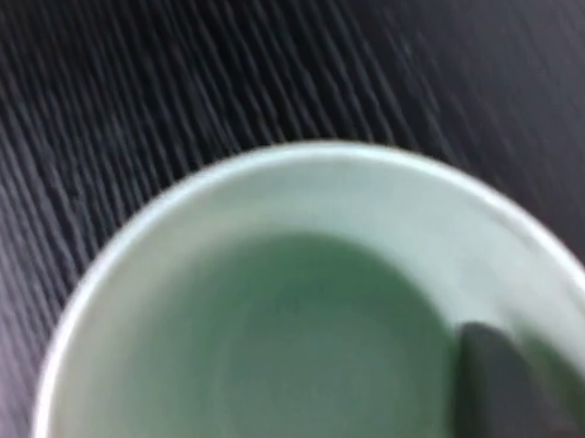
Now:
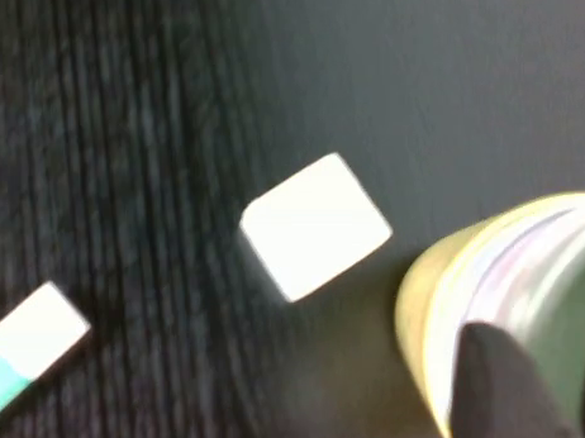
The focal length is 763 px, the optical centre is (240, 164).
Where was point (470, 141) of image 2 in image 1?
out of view
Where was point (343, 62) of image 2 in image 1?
out of view
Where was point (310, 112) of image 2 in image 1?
out of view
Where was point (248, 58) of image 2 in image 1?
out of view
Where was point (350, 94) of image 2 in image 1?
out of view
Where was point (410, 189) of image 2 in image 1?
out of view
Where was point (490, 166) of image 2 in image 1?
out of view
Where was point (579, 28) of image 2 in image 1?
out of view
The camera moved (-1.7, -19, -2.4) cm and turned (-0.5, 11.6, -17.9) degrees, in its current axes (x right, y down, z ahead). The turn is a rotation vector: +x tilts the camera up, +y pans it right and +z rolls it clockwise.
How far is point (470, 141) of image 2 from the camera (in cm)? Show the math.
Same point in image 1: out of view, so can't triangulate
Depth by eye ≈ 30.1 cm
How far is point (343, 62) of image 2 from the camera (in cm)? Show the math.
Same point in image 1: out of view, so can't triangulate
Depth by eye ≈ 30.5 cm
